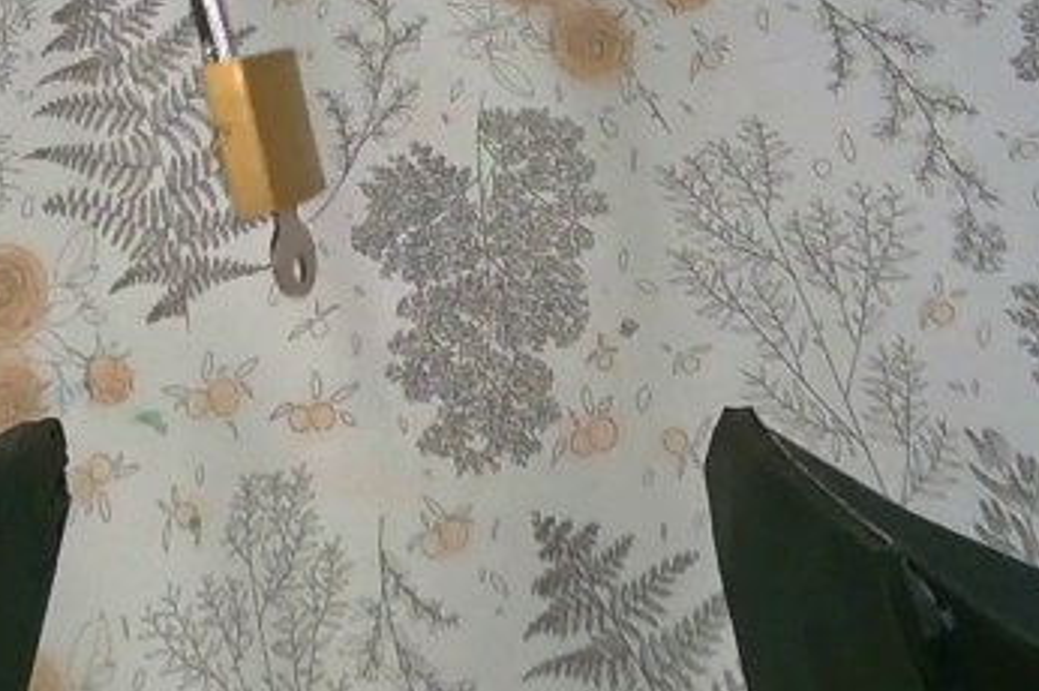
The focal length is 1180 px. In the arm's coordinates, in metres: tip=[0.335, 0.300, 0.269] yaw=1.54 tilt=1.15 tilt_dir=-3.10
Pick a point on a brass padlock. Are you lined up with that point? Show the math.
Brass padlock: pixel (256, 100)
Spot straight below the gripper: (515, 561)
Error right in the picture ≈ -0.027 m
Error up in the picture ≈ 0.060 m
Picture right, in the arm's axes = (cos(yaw), sin(yaw)) = (cos(1.54), sin(1.54)) = (0.031, 1.000)
Picture up, in the arm's axes = (-sin(yaw), cos(yaw)) = (-1.000, 0.031)
Move = error right × picture right + error up × picture up = -0.027 × (0.031, 1.000) + 0.060 × (-1.000, 0.031) = (-0.061, -0.025) m
New position = tip + move = (0.335, 0.300) + (-0.061, -0.025) = (0.274, 0.275) m
Distance to move = √((-0.061)² + (-0.025)²) = 0.066 m
Lined up (within 0.02 m)? 0.066 ≥ 0.02, so no
